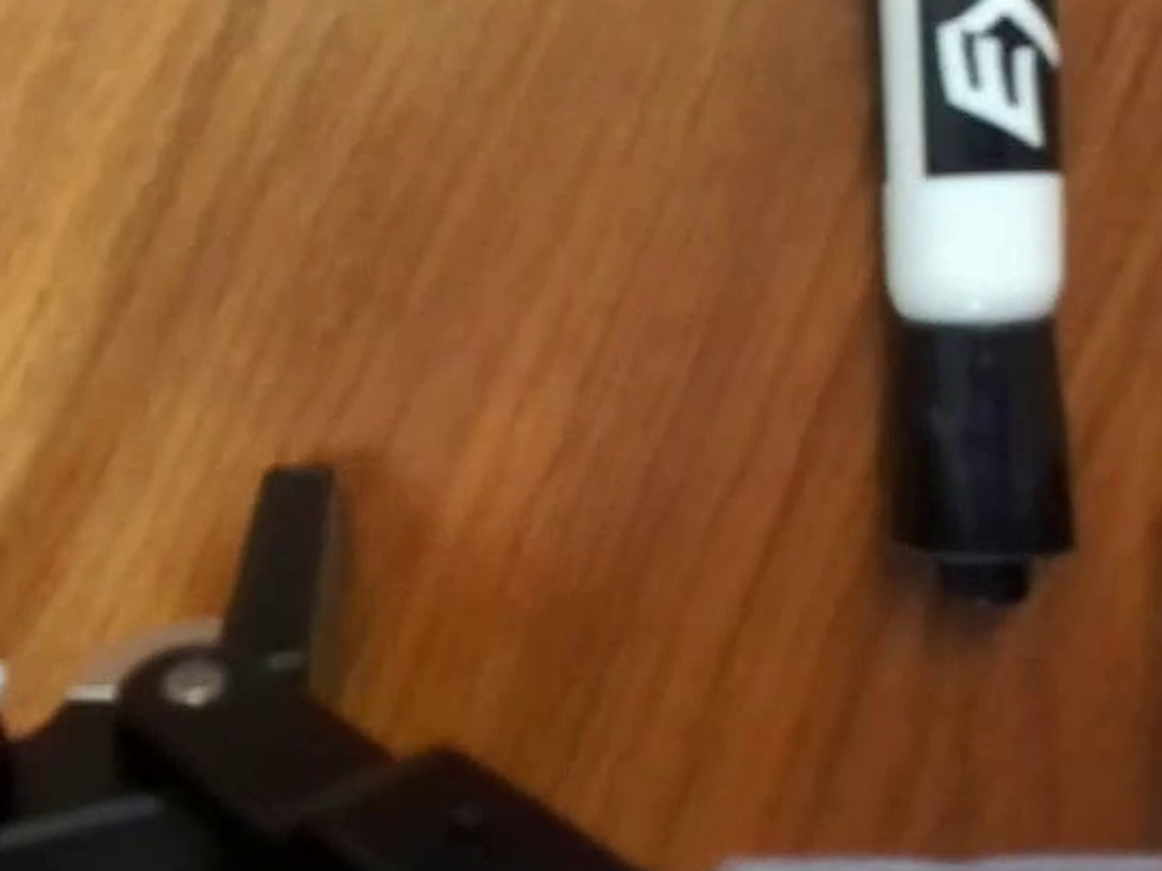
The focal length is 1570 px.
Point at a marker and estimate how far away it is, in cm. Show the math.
Pixel: (997, 243)
Edge pixels: (879, 83), (1057, 78)
Size in the image = √((1057 − 879)² + (83 − 78)²) = 178 px
Actual size ≈ 1.7 cm
Distance = focal length × actual size / size in the image = 1570 × 1.7 / 178 = 15.0 cm
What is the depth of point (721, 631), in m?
0.164
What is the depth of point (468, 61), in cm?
15.9
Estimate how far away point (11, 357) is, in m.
0.159
